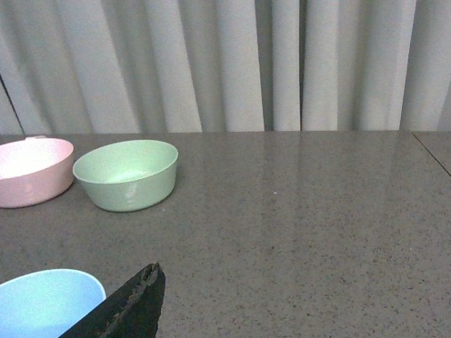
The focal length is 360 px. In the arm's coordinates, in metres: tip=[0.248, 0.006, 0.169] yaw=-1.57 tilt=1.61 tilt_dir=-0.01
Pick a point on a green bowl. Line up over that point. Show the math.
Green bowl: at (117, 164)
Spot straight below the gripper: below the picture
Gap right in the picture ≈ -0.215 m
Gap up in the picture ≈ 0.362 m
Picture right, in the arm's axes = (cos(yaw), sin(yaw)) = (cos(-1.57), sin(-1.57)) = (0.001, -1.000)
Picture up, in the arm's axes = (-sin(yaw), cos(yaw)) = (1.000, 0.001)
Move = gap right · picture right + gap up · picture up = -0.215 · (0.001, -1.000) + 0.362 · (1.000, 0.001) = (0.362, 0.215) m
Goal = tip + move = (0.248, 0.006) + (0.362, 0.215) = (0.610, 0.221) m
Length of the move = √(0.362² + 0.215²) = 0.421 m
Lined up before moving (within 0.02 m)? 0.421 ≥ 0.02, so no
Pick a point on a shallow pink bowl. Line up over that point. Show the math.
Shallow pink bowl: at (22, 181)
Spot straight below the gripper: below the picture
Gap right in the picture ≈ -0.290 m
Gap up in the picture ≈ 0.283 m
Picture right, in the arm's axes = (cos(yaw), sin(yaw)) = (cos(-1.57), sin(-1.57)) = (0.001, -1.000)
Picture up, in the arm's axes = (-sin(yaw), cos(yaw)) = (1.000, 0.001)
Move = gap right · picture right + gap up · picture up = -0.290 · (0.001, -1.000) + 0.283 · (1.000, 0.001) = (0.283, 0.290) m
Goal = tip + move = (0.248, 0.006) + (0.283, 0.290) = (0.531, 0.296) m
Length of the move = √(0.283² + 0.290²) = 0.405 m
Lined up before moving (within 0.02 m)? 0.405 ≥ 0.02, so no
